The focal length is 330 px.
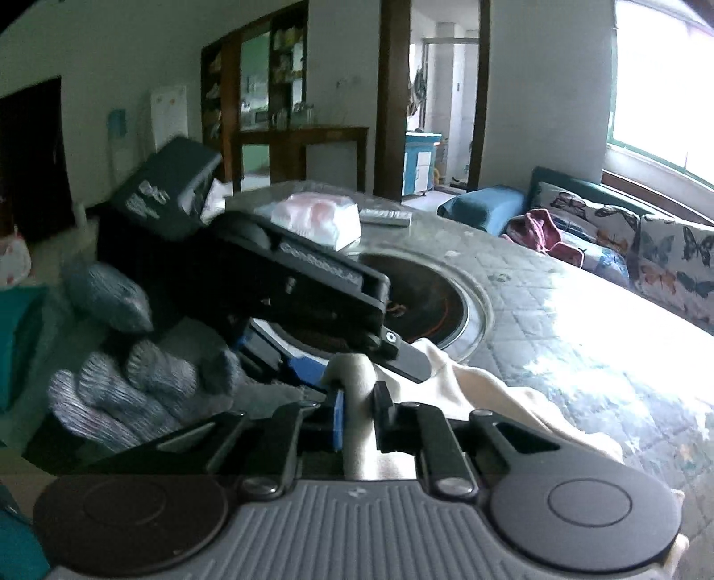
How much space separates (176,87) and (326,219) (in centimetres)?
425.9

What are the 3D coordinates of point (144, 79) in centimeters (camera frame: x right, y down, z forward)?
(-277.4, -296.9, 286.3)

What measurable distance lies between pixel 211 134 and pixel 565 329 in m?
4.749

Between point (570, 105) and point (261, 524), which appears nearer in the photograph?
point (261, 524)

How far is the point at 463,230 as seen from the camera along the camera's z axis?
606 millimetres

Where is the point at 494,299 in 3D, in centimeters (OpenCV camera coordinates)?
(17.2, -1.1, 39.7)

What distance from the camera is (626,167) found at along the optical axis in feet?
5.395

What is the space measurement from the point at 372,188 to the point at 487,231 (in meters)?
1.513

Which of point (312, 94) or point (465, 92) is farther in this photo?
point (465, 92)

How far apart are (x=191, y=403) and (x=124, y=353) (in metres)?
0.040

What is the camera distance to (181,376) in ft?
0.429

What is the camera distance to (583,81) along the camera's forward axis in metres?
1.208

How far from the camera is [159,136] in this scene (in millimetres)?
3148

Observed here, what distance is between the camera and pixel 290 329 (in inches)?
13.46

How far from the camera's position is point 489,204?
1298 mm

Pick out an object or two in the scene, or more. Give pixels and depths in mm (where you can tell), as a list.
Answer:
- maroon garment [541,234]: 1292 mm
- cream garment [469,393]: 238 mm
- remote [385,217]: 609 mm
- butterfly-print sofa [646,249]

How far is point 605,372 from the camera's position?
0.279 meters

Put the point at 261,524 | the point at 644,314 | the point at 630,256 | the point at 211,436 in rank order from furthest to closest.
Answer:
the point at 630,256 → the point at 644,314 → the point at 211,436 → the point at 261,524
